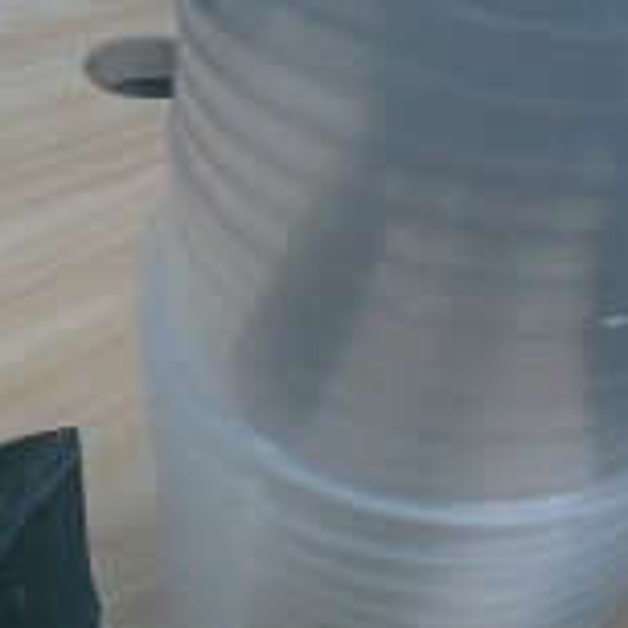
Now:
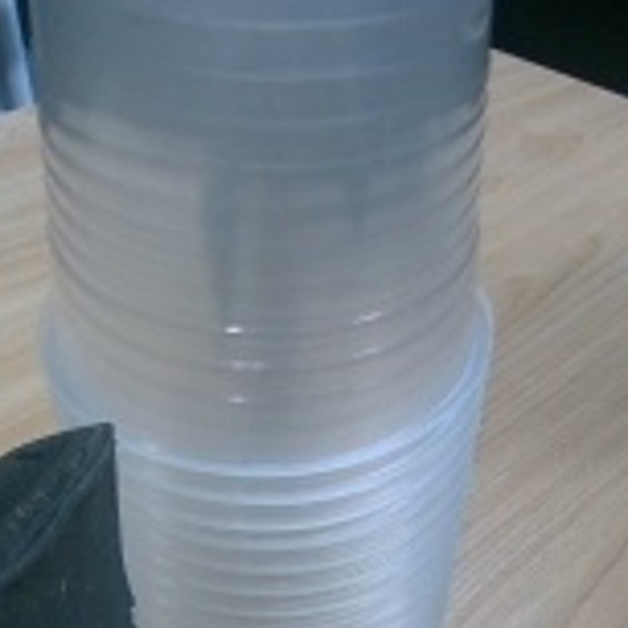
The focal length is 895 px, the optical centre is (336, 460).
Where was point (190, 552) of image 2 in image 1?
[313, 609]
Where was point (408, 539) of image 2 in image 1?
[571, 594]
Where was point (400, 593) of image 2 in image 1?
out of view
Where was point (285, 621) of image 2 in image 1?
out of view
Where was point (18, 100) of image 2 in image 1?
out of view
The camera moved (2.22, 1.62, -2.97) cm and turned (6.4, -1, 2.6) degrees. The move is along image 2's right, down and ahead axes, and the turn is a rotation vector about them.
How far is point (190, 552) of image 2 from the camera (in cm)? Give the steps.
Match in image 1: (313, 609)
Lens distortion: small
Corrected for the turn = (313, 609) rotated by (-6.4, 1, -2.6) degrees = (338, 715)
Parallax in y = 715 - 552 = 163 px
Pixels from centre = 715 - 460 = 255 px
Depth = (focal length * move down - pixels from centre * move ahead) / parallax = (895 * 1.62 - 255 * (-2.97)) / 163 = (1449.9 - (-757.35)) / 163 = 2207.25 / 163 = 13.5 cm
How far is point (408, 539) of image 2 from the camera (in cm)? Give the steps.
Match in image 1: (571, 594)
Lens distortion: small
Corrected for the turn = (571, 594) rotated by (-6.4, 1, -2.6) degrees = (602, 688)
Parallax in x = 602 - 408 = 194 px
Pixels from centre = 602 - 336 = 266 px
Depth = (focal length * move right - pixels from centre * move ahead) / parallax = (895 * 2.22 - 266 * (-2.97)) / 194 = (1986.9 - (-790.02)) / 194 = 2776.92 / 194 = 14.3 cm
